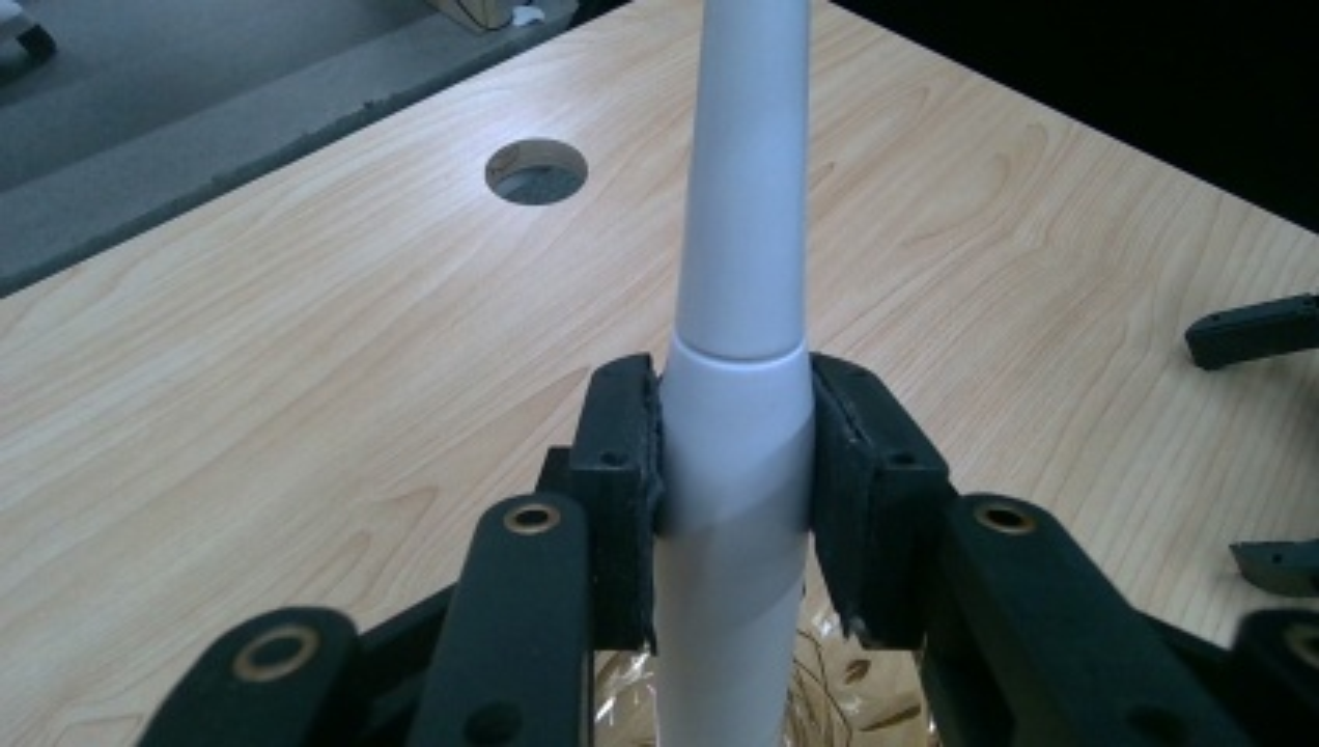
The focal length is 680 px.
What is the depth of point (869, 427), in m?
0.083
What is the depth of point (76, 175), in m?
1.138
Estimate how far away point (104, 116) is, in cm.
122.4
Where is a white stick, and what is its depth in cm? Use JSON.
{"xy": [735, 390], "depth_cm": 8.8}
